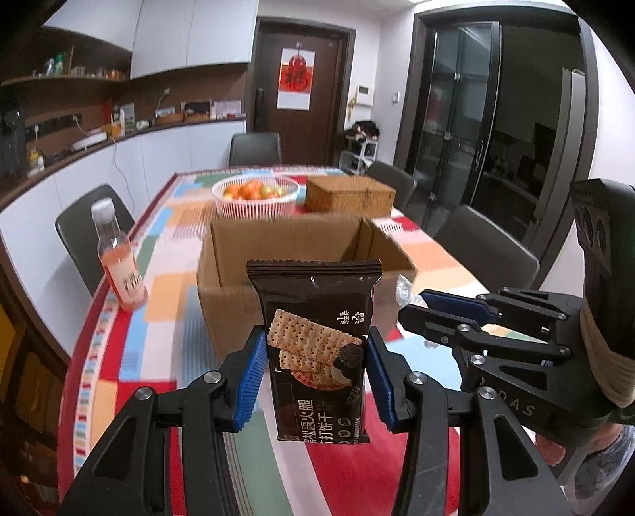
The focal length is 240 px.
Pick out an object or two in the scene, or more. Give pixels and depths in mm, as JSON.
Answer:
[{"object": "wicker case", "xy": [349, 194], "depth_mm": 644}, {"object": "patchwork tablecloth", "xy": [159, 285], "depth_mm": 402}, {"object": "dark brown cracker packet", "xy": [318, 309], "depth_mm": 104}, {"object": "open cardboard box", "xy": [302, 246], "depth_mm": 366}]

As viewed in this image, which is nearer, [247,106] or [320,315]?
[320,315]

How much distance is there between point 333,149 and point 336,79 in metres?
0.803

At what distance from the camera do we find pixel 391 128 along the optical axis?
6.087ft

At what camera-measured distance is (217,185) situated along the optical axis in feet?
2.181

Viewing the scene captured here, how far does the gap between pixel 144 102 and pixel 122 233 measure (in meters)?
2.164

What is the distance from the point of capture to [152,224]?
58.1 cm

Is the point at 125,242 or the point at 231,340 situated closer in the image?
the point at 231,340

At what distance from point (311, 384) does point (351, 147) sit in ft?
8.059

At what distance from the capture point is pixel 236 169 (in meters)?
1.104

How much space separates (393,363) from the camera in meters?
0.083

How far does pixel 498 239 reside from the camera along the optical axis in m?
0.578

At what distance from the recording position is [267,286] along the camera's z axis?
0.106m

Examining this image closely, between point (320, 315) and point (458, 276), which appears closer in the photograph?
point (320, 315)

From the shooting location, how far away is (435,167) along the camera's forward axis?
160.6 cm

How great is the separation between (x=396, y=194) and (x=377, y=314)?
74.4cm

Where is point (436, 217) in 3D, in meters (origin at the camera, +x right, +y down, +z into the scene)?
(0.950, -0.411, 1.711)

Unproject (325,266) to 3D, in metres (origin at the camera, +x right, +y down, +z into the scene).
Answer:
(0.005, -0.001, 0.103)
